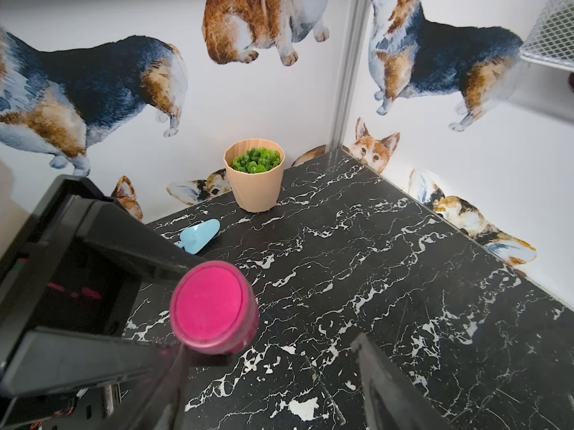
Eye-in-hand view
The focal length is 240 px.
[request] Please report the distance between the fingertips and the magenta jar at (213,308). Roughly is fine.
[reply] ~3 cm
